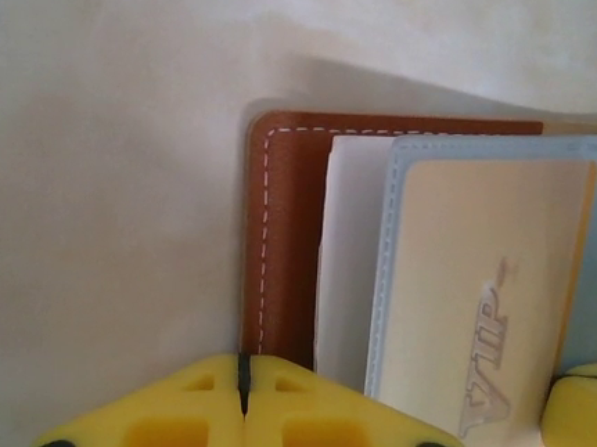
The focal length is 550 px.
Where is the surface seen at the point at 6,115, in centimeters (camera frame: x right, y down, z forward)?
(-4.2, -1.5, 7.3)

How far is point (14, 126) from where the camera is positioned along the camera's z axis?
0.074m

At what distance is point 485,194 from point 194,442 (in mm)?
62

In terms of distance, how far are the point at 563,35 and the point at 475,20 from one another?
0.070 feet

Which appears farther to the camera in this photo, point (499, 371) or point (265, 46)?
point (499, 371)

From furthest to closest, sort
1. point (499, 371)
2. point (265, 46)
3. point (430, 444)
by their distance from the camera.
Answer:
point (499, 371)
point (265, 46)
point (430, 444)

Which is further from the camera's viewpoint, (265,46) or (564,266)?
(564,266)

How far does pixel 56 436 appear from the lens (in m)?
0.064

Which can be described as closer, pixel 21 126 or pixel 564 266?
pixel 21 126

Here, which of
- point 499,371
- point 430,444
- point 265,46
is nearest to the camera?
point 430,444

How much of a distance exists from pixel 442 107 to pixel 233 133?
4.1cm

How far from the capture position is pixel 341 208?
0.092 meters

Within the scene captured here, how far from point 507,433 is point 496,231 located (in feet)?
0.141

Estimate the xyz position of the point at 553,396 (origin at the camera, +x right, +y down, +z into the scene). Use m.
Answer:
(0.051, 0.034, 0.117)

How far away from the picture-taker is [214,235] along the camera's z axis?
90 mm

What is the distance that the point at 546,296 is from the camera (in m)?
0.111

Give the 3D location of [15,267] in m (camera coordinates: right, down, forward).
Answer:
(-0.043, 0.007, 0.079)

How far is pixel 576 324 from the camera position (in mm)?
117

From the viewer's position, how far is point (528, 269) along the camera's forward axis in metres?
0.106

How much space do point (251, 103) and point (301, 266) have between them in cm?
2.9

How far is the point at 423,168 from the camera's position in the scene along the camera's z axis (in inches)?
3.50

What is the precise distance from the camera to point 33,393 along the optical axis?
0.275 feet

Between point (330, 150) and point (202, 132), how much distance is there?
0.022 meters
